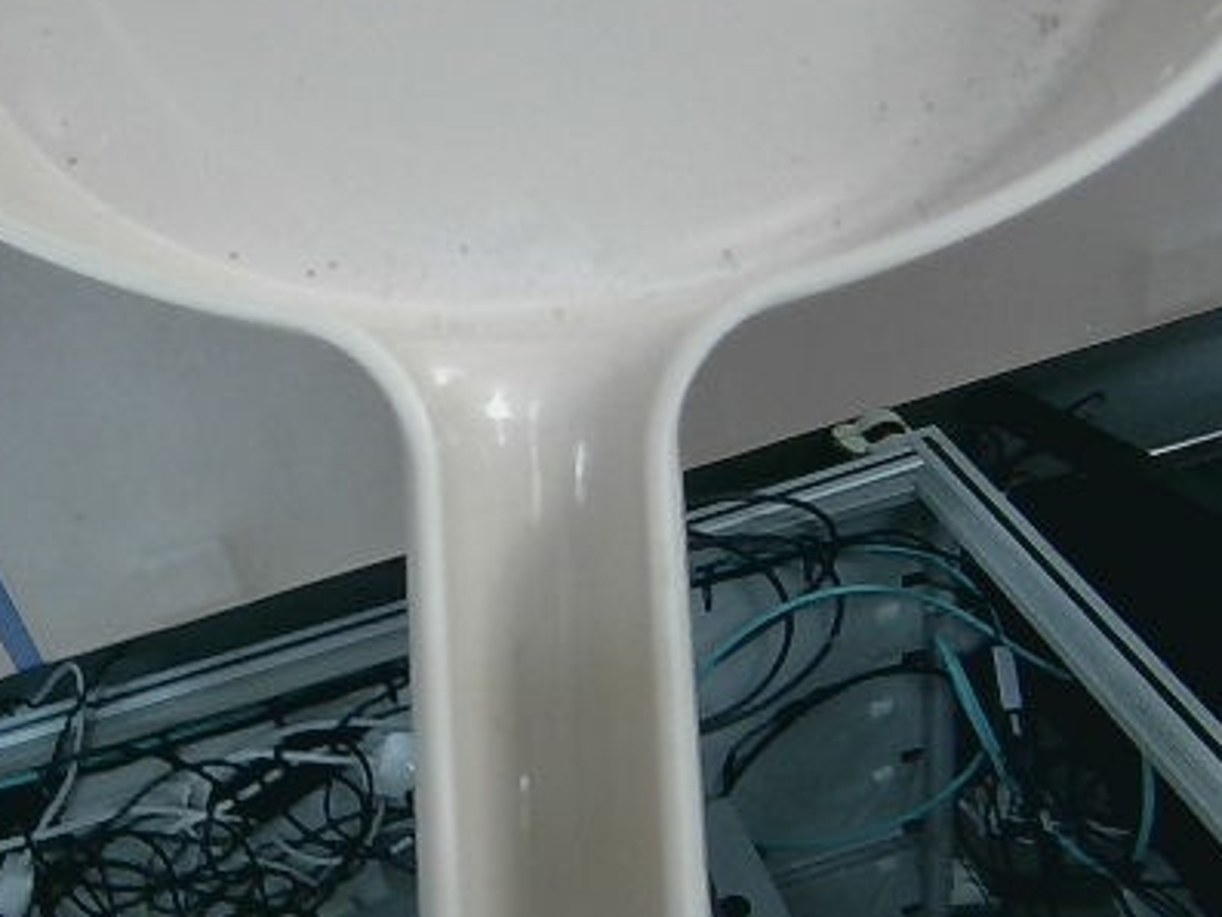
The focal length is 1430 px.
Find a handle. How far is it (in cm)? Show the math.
Location: (564, 915)
Edges: (420, 814), (699, 803)
Apparent span = √((699 − 420)² + (814 − 803)²) = 279 px
Physical span ≈ 2.8 cm
Depth = focal length × physical span / apparent span = 1430 × 2.8 / 279 = 14.4 cm
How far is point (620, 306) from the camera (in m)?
0.157
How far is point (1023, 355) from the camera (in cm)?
56.9
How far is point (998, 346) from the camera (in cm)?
56.5
